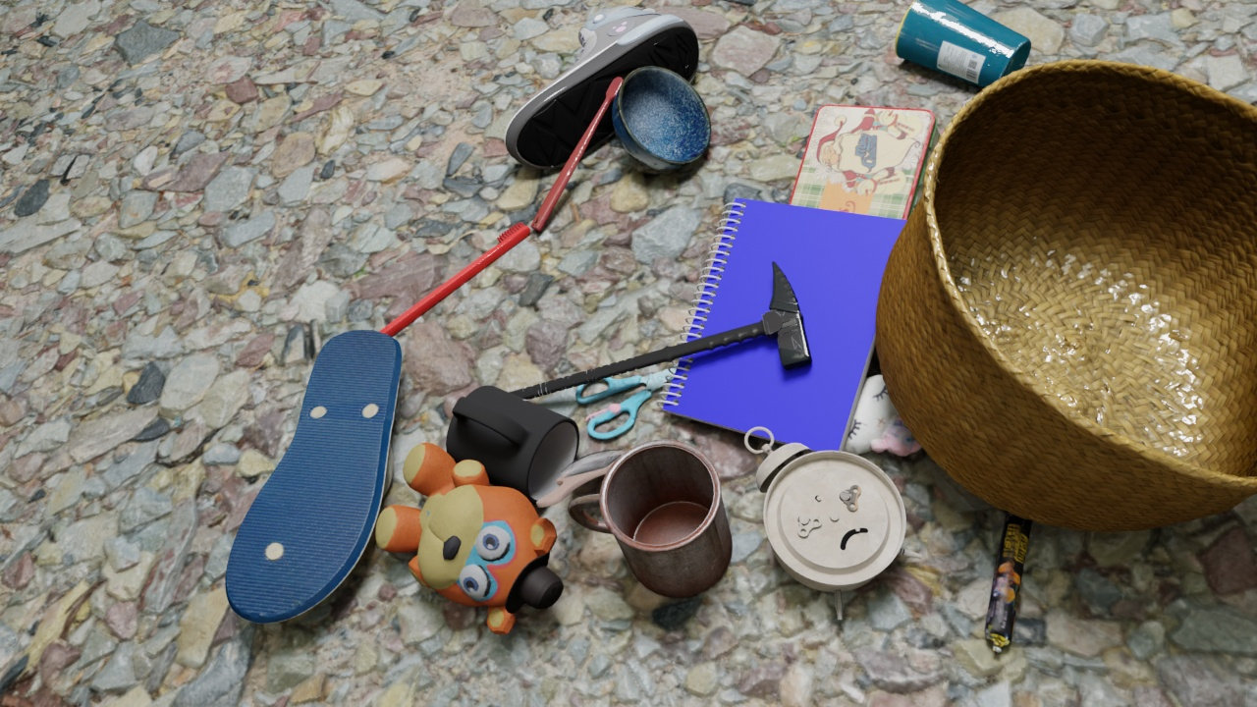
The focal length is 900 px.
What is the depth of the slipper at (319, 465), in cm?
81.6
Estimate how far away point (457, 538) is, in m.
0.68
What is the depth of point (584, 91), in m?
1.00
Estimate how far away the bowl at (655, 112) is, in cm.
97.7
